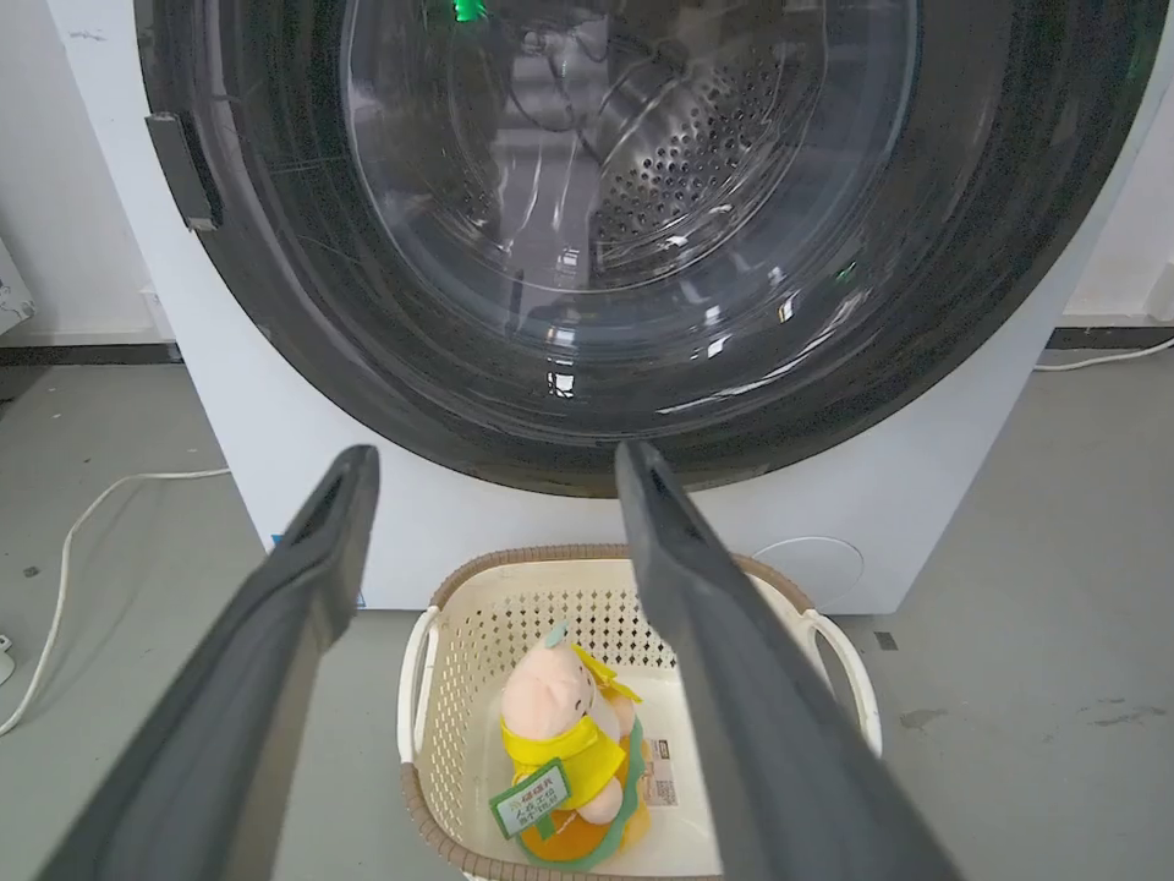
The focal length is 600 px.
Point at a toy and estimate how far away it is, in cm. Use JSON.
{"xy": [557, 722], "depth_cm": 39.4}
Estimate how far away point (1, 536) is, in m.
0.777
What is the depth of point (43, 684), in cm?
59.9
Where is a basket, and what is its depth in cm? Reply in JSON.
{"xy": [495, 563], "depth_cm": 49.3}
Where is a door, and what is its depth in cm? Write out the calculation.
Position in the image: (323, 306)
Edges: (206, 249), (1063, 249)
Size in pixels = 1063 - 206 = 857 px
True size ≈ 46.9 cm
Distance from the camera = focal length × true size / size in pixels = 600 × 46.9 / 857 = 32.8 cm
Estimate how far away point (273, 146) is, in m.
0.326
